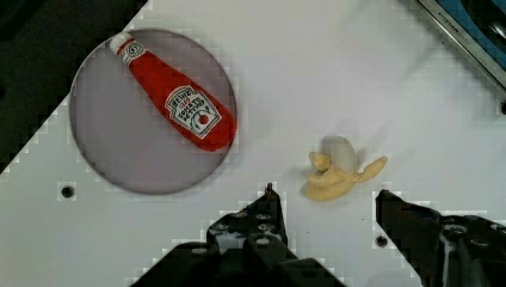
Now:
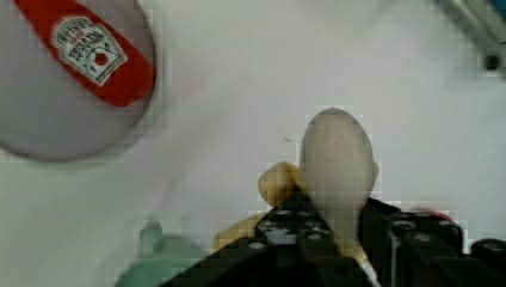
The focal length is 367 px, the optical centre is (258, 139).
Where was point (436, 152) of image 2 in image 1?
[314, 90]
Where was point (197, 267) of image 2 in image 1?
on the gripper
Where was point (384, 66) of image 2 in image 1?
[274, 24]
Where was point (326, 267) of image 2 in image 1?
on the gripper
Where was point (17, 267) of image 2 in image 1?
out of view
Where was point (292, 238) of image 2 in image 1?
on the gripper
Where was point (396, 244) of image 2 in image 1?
on the gripper
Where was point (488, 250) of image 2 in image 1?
on the gripper
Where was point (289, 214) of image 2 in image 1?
on the gripper
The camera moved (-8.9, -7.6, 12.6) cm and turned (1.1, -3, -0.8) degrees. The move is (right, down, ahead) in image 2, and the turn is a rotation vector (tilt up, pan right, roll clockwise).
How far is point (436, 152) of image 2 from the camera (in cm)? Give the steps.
Match in image 1: (314, 90)
Lens distortion: small
With the camera's turn undone = (314, 90) rotated by (-1.1, 3, 0.8) degrees = (334, 98)
Parallax in x = 334 − 436 = -102 px
Pixels from centre = 334 − 258 = 76 px
Depth = (focal length × move right − pixels from centre × move ahead) / parallax = (367 × (-8.9) − 76 × 12.6) / (-102) = (-3266.3 − 957.6) / (-102) = -4223.9 / (-102) = 41.4 cm
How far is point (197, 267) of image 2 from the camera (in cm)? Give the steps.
Match in image 1: it moves with the camera, so can't triangulate
Estimated depth ≈ 9.6 cm
